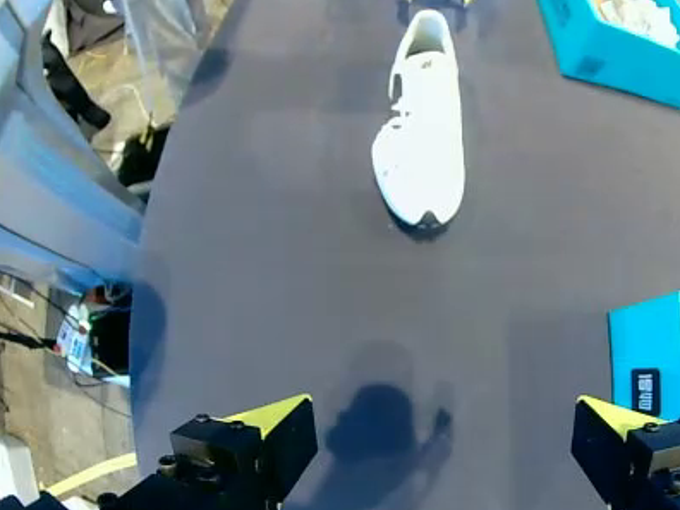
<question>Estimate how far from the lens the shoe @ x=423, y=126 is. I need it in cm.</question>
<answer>Approx. 37.4 cm</answer>
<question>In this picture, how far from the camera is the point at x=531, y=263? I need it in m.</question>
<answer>Approx. 0.397 m</answer>
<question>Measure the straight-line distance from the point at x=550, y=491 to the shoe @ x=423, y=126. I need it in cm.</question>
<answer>Approx. 46.4 cm</answer>
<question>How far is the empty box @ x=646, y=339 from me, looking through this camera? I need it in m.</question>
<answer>Approx. 0.281 m</answer>
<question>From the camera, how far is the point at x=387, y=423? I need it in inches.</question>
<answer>Approx. 14.6 in</answer>
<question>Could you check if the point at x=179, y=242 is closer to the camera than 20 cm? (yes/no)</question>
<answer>No</answer>
